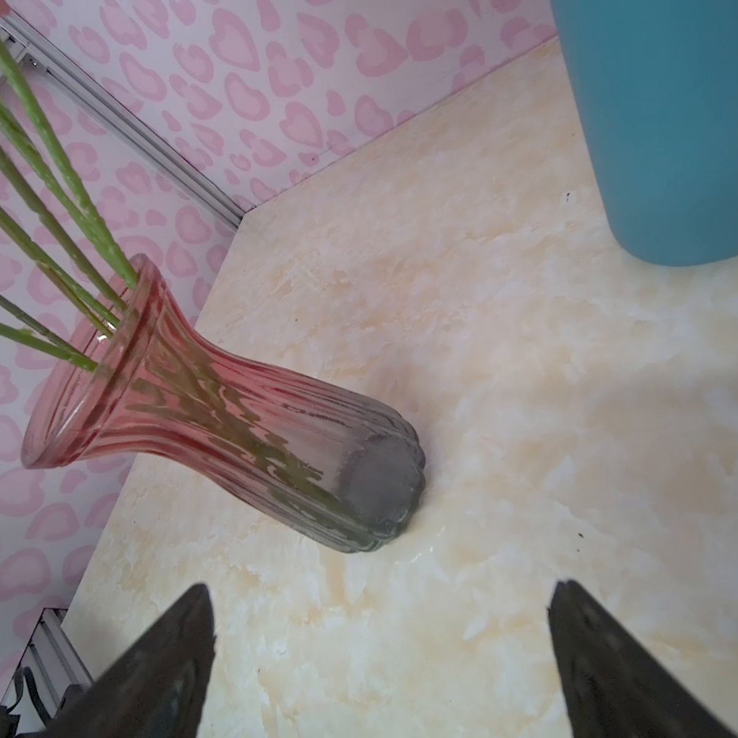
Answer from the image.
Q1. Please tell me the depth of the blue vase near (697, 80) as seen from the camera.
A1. 163 mm or so.

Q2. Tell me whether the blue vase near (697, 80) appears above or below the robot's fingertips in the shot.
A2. The blue vase near (697, 80) appears above the robot's fingertips in the shot.

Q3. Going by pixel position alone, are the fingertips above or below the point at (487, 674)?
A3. The fingertips appear above the point at (487, 674) in the picture.

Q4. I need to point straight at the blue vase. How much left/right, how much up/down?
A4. Move the gripper 128 mm right and 110 mm up.

